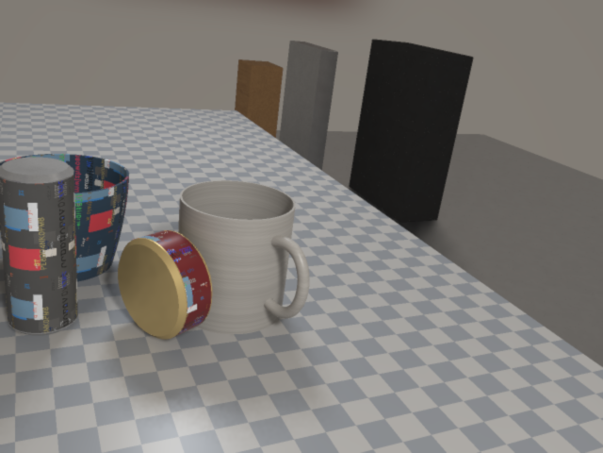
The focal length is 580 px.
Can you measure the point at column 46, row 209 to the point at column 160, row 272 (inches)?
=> 3.7
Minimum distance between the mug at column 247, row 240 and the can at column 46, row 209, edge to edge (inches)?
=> 3.2
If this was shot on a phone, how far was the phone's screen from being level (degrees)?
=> 68
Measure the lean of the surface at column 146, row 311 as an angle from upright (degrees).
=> 0
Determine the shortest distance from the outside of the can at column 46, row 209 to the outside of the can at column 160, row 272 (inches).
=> 1.3
